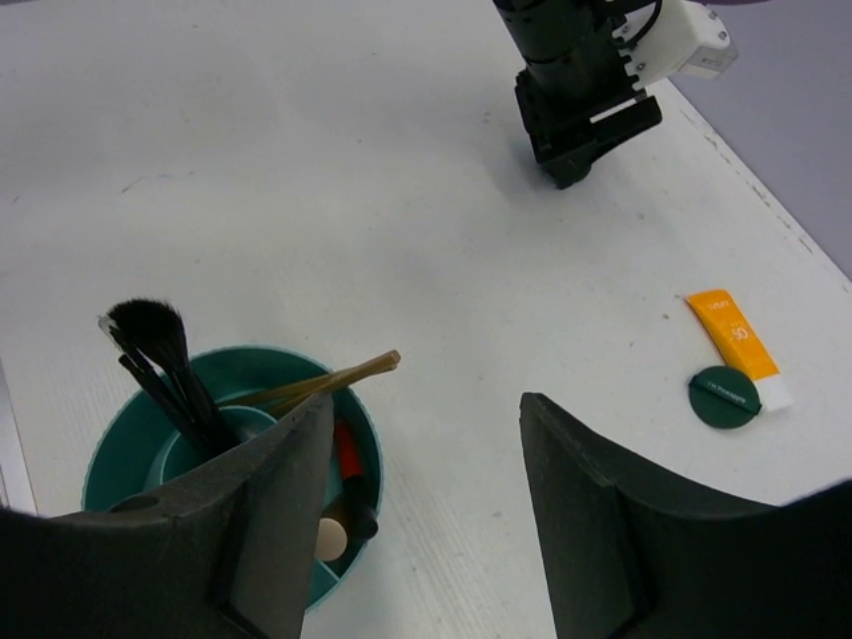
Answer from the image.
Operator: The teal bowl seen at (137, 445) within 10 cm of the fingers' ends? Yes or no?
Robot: No
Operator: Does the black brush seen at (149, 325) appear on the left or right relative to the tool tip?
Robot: Left, I think.
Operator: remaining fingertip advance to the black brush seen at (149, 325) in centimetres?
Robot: It's 5.9 cm.
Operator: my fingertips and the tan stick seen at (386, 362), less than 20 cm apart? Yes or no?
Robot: Yes
